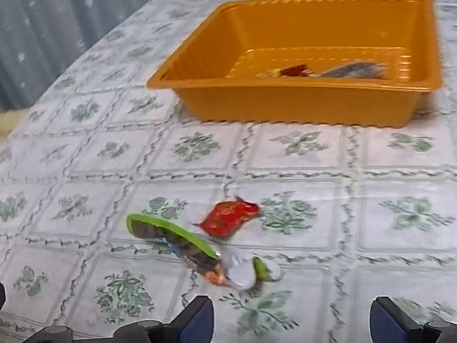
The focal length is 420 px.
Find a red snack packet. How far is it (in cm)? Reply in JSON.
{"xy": [229, 216], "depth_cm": 30.1}
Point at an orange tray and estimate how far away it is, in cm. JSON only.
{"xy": [193, 67], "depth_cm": 43.2}
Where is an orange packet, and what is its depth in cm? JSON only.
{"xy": [212, 267], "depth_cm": 26.6}
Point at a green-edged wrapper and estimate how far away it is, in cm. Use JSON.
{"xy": [167, 235], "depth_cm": 27.7}
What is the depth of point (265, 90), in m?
0.363
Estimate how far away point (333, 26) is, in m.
0.480
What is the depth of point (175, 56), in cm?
41.5
